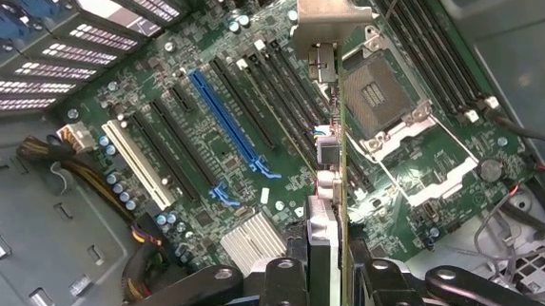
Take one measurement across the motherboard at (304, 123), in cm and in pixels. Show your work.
Actual size ≈ 30.4 cm
Edges: (163, 229), (447, 17)
Size in pixels = √((447 - 163)² + (229 - 17)²) = 354 px
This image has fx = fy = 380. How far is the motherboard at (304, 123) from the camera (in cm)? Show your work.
Distance from the camera = focal length · actual size / size in pixels = 380 · 30.4 / 354 = 32.6 cm
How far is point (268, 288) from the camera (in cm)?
9.4
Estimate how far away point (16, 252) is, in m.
0.212
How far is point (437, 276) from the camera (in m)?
0.103
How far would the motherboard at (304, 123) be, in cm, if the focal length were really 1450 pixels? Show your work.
Distance from the camera = focal length · actual size / size in pixels = 1450 · 30.4 / 354 = 124.5 cm
